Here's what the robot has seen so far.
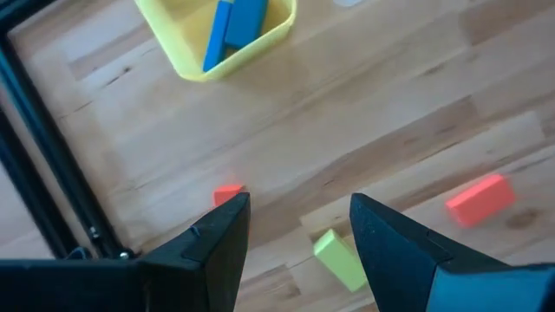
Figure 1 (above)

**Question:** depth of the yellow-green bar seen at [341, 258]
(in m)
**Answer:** approximately 0.313 m

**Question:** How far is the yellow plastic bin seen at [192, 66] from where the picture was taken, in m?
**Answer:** approximately 0.320 m

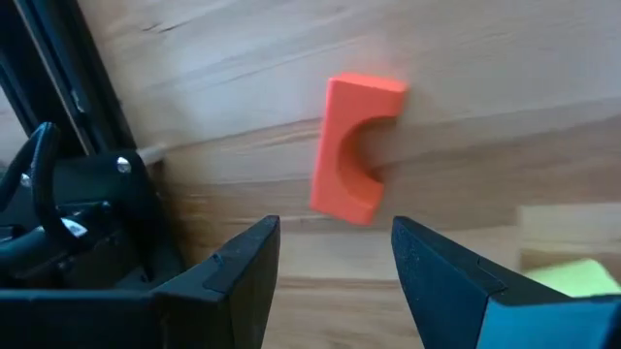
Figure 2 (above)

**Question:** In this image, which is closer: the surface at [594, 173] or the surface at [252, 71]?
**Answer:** the surface at [594, 173]

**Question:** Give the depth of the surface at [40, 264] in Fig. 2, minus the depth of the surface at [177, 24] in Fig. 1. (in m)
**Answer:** -0.155 m

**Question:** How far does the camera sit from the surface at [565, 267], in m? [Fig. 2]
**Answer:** approximately 0.146 m

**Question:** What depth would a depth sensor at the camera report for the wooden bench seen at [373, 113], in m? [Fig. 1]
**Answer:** approximately 0.311 m

